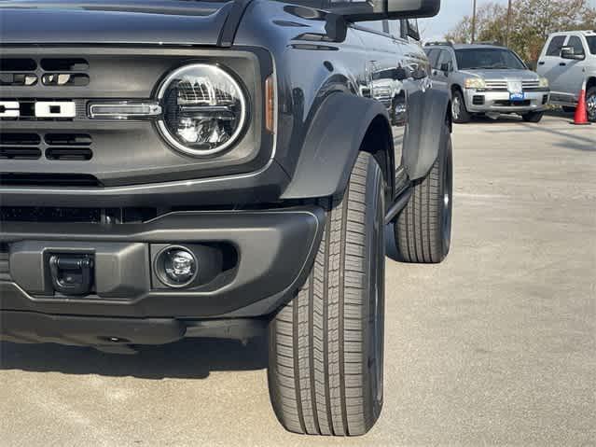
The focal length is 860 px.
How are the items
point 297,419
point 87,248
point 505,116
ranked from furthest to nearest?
point 505,116, point 297,419, point 87,248

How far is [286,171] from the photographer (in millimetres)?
2227

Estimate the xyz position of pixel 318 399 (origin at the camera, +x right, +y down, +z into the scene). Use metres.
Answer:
(0.06, 0.54, 2.60)

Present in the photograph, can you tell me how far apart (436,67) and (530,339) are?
271 cm

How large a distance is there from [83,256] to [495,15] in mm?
51017

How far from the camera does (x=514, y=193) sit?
767 cm

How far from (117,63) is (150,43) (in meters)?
0.10

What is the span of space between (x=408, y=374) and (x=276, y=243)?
135cm

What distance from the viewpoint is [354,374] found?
256 centimetres

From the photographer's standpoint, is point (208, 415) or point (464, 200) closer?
point (208, 415)

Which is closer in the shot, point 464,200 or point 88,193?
point 88,193

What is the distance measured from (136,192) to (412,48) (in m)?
2.64

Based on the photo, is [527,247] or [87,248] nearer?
[87,248]

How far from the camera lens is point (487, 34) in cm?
4462

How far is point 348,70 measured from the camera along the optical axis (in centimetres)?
274

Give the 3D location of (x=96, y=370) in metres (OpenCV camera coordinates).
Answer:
(-0.78, 0.57, 3.32)

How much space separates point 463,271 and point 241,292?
9.60 feet

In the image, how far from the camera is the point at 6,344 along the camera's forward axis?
142 inches

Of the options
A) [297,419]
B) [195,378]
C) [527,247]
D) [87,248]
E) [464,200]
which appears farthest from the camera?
[464,200]

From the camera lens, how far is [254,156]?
2.16 m

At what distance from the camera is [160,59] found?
2119 millimetres

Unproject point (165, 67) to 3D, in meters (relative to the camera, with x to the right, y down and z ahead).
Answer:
(-0.33, -0.39, 2.13)

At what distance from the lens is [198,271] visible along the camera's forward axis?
2205 mm
